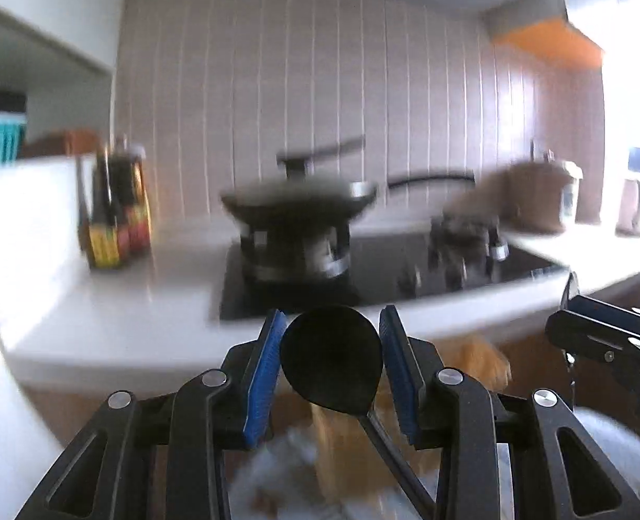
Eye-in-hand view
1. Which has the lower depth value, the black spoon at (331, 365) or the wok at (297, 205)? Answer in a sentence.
The nearer one is the black spoon.
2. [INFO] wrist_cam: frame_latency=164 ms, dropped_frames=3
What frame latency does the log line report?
164 ms
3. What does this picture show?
A gripper with blue-padded fingers holds a black ladle in a kitchen, with a lidded wok on a stove behind it.
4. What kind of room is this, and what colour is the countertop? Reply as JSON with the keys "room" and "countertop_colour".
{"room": "kitchen", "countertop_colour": "white"}
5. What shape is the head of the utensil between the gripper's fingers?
It is a rounded bowl shape.
